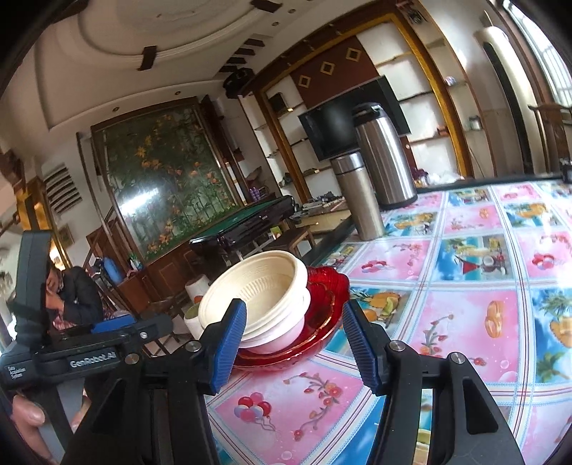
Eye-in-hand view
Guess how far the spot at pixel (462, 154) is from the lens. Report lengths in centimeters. In camera coordinates, the spot at pixel (462, 154) has a depth of 158.5cm.
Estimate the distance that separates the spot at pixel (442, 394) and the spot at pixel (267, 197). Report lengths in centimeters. Measured point to point, the spot at pixel (442, 394) and the spot at pixel (267, 197) are 371.9cm apart.
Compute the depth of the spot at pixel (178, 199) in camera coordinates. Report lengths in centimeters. The spot at pixel (178, 199) has a depth from the camera of 283.4cm.
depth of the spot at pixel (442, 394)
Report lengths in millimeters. From where the picture was taken, the spot at pixel (442, 394) is about 50mm away.
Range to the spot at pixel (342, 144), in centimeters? From the lens, the spot at pixel (342, 144) is about 241.1cm away.
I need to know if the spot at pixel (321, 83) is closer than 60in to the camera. No
